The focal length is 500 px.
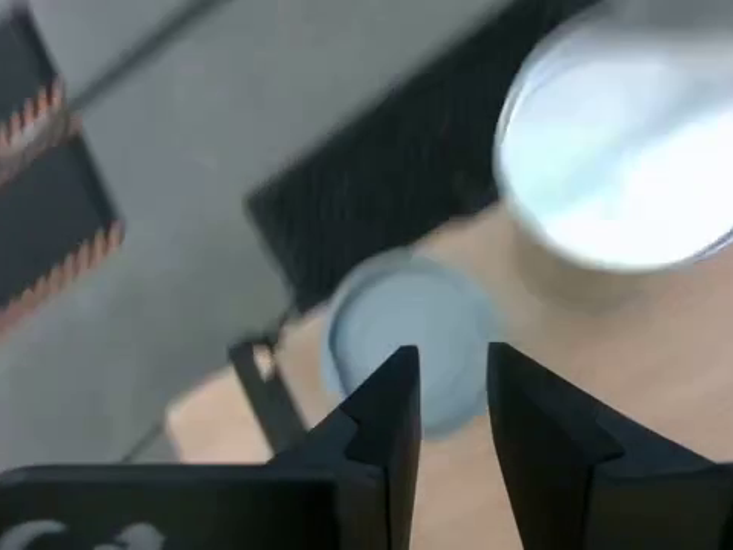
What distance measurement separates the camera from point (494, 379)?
9.4 centimetres

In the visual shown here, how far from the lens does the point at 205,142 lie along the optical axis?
147.8 cm

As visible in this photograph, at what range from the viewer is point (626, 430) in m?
0.064

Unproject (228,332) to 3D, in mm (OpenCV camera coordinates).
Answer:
(-369, 154, 1362)

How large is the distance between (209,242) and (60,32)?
1055 mm

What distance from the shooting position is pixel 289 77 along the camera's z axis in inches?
55.58

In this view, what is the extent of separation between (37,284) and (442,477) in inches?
69.11

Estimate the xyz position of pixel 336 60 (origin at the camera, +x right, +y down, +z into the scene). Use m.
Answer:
(-0.079, -0.587, 1.366)

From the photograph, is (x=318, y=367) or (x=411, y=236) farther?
(x=411, y=236)

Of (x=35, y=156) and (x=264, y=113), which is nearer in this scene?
(x=264, y=113)

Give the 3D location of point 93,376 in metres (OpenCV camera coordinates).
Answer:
(-0.787, 0.295, 1.488)

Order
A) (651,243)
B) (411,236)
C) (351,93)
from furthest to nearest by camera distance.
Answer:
(351,93)
(411,236)
(651,243)

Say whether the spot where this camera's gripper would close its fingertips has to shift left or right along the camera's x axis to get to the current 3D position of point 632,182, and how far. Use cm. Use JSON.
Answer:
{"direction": "right", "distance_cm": 5.0}

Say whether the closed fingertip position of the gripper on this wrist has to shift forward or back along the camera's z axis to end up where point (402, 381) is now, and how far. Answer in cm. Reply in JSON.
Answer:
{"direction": "back", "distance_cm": 2.3}

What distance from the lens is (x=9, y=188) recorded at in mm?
1726

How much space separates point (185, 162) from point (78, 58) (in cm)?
65.7

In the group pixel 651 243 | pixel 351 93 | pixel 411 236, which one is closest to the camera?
pixel 651 243

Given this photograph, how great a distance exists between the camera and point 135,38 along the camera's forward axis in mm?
1682

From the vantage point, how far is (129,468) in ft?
0.121

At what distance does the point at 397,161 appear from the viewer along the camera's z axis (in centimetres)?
70.2

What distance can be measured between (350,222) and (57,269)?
128.8cm

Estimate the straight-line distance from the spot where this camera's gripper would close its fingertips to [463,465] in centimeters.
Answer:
12.6

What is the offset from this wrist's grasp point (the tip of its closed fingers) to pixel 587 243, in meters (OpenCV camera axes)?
(0.038, -0.028, 0.015)

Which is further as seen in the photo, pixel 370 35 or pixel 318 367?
pixel 370 35

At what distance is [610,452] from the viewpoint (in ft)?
0.191

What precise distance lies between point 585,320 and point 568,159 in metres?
0.102
